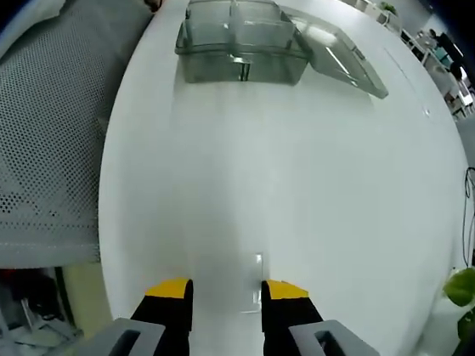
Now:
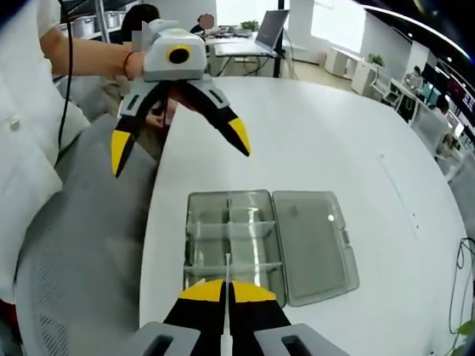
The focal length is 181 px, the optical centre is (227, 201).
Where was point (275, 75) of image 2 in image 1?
out of view
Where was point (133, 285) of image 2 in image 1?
[112, 92]
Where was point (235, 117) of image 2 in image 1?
out of view
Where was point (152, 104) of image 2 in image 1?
out of view
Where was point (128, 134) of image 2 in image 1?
out of view
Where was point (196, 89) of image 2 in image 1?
out of view
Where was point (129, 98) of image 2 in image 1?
out of view
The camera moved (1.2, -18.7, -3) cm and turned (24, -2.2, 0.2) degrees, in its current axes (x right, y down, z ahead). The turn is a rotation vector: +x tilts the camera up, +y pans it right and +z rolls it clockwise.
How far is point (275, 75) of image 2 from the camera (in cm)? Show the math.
Match in image 1: out of view, so can't triangulate
Depth: about 76.5 cm
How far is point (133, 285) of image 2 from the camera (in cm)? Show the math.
Match in image 1: (112, 92)
Lens distortion: too large to triangulate
Depth: about 22.9 cm
